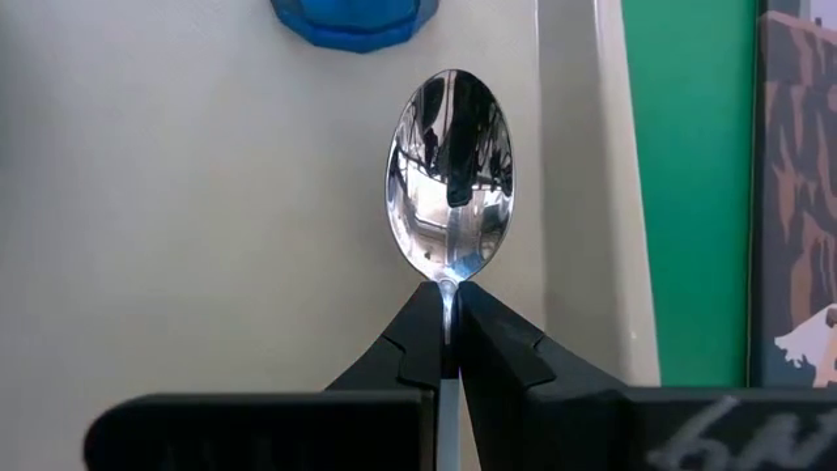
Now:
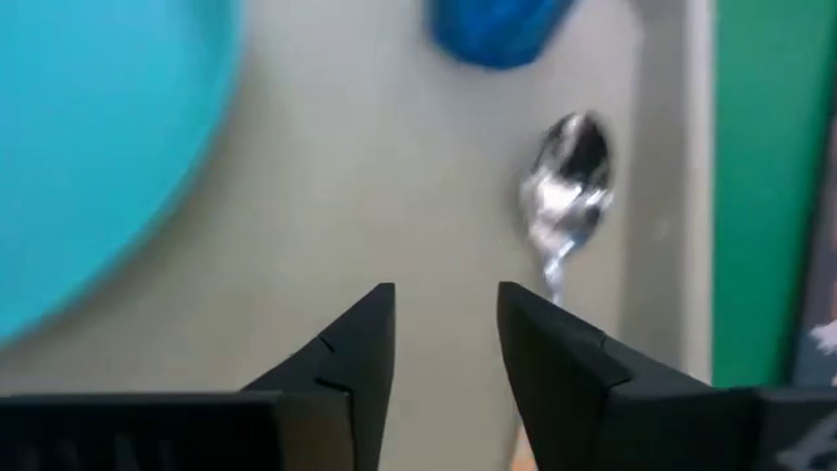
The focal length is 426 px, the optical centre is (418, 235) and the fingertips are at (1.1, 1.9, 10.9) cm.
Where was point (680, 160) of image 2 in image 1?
[596, 141]
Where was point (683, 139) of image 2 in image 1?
[598, 107]
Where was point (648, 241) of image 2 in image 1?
[568, 245]
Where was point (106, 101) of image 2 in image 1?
out of view
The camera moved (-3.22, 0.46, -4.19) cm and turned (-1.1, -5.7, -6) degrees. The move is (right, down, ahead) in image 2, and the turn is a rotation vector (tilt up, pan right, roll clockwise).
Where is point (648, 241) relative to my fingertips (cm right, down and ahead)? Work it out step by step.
Same point in image 1: (568, 245)
Lens distortion: small
Corrected for the turn = (568, 245) rotated by (1.1, 5.7, 6) degrees = (616, 256)
Disparity in x = 616 - 648 = -32 px
Pixels from centre = 616 - 418 = 198 px
Depth = (focal length × move right - pixels from centre × move ahead) / disparity = (426 × (-3.22) - 198 × (-4.19)) / (-32) = (-1371.72 - (-829.62)) / (-32) = -542.1 / (-32) = 16.9 cm
Right of the camera = (x - centre x) × depth / focal length = (648 - 418) × 16.9 / 426 = 9.1 cm
Down from the camera = (y - centre y) × depth / focal length = (241 - 235) × 16.9 / 426 = 0.2 cm
From the fingertips = (right, down, depth) - fingertips = (9.1, 0.2, 16.9) - (1.1, 1.9, 10.9) = (8.0, -1.7, 6.0) cm
Between the fingers? no
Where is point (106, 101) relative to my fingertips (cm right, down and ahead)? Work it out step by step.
Same point in image 1: out of view, so can't triangulate
Depth ≈ 17.0 cm
Right of the camera ≈ -12.6 cm
Down from the camera ≈ -5.4 cm
From the fingertips = (right, down, depth) - fingertips = (-12.6, -5.4, 17.0) - (1.1, 1.9, 10.9) = (-13.7, -7.3, 6.1) cm
Between the fingers? no
